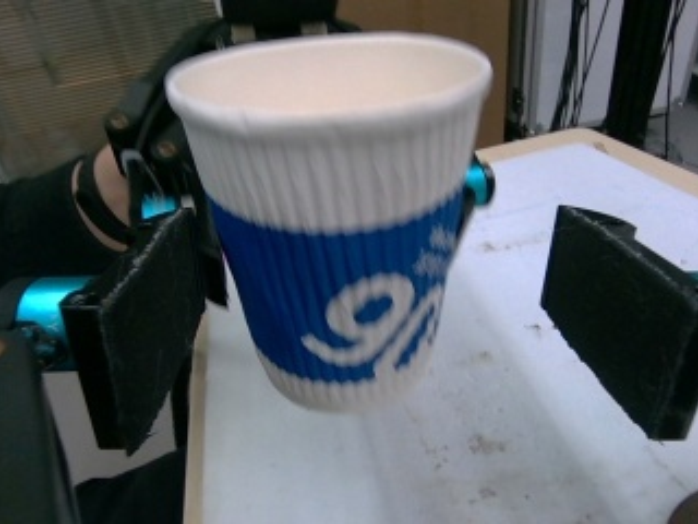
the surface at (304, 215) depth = 10.0 cm
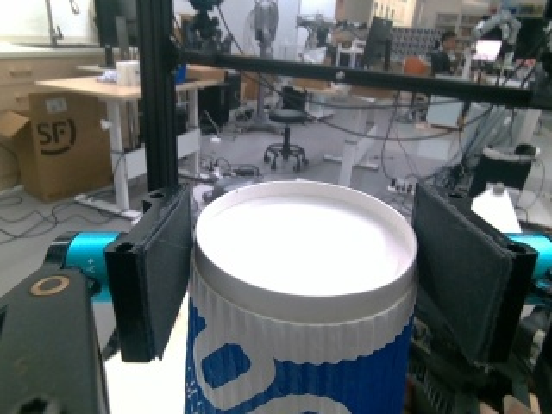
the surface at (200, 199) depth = 235.4 cm
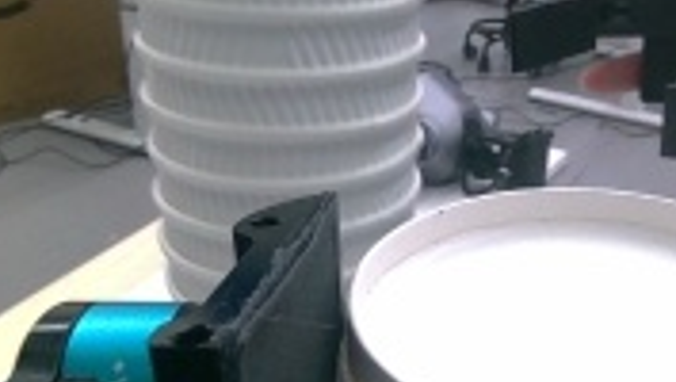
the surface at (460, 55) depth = 334.2 cm
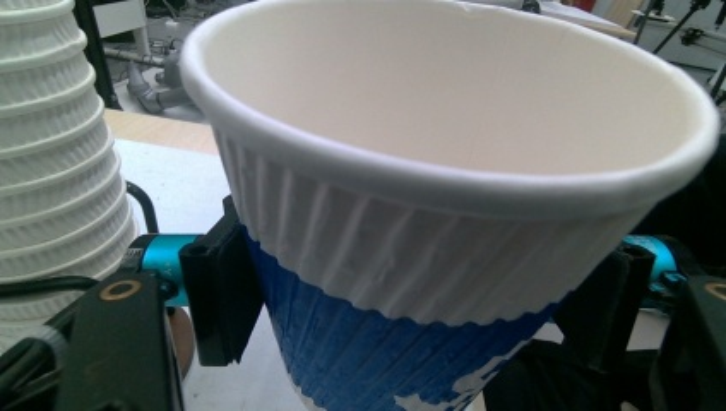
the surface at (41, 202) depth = 14.8 cm
